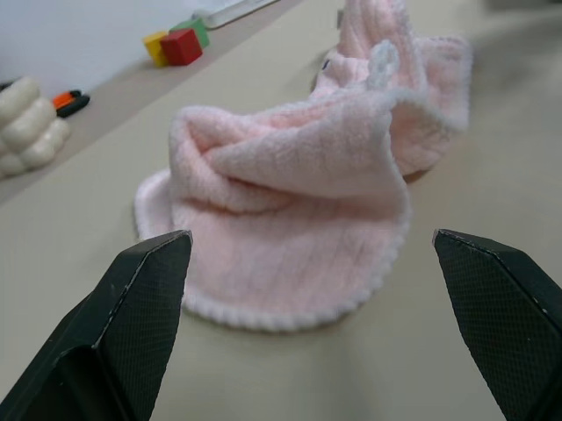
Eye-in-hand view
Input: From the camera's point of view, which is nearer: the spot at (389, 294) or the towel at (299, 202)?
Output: the spot at (389, 294)
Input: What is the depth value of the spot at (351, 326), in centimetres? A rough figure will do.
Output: roughly 15 centimetres
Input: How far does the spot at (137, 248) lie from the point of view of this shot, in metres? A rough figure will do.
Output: roughly 0.08 metres
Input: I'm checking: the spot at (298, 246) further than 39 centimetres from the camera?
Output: no
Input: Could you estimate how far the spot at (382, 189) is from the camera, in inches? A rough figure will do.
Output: roughly 7 inches
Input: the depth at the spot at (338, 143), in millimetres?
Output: roughly 151 millimetres
